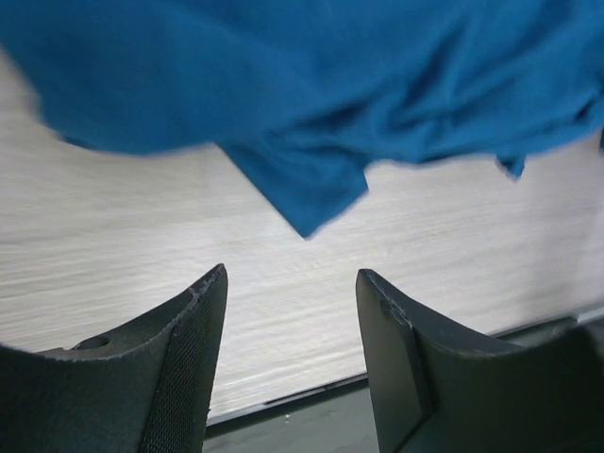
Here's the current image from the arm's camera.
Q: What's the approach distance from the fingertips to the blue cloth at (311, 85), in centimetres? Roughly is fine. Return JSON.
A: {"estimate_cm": 9}
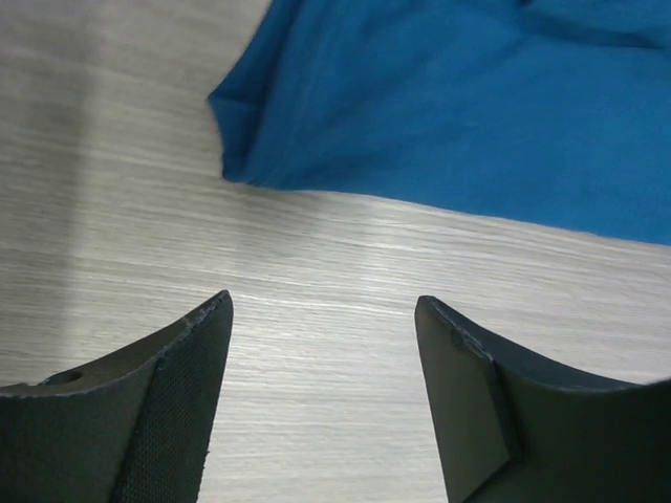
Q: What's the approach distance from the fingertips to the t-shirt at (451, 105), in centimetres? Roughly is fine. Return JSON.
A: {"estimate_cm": 9}
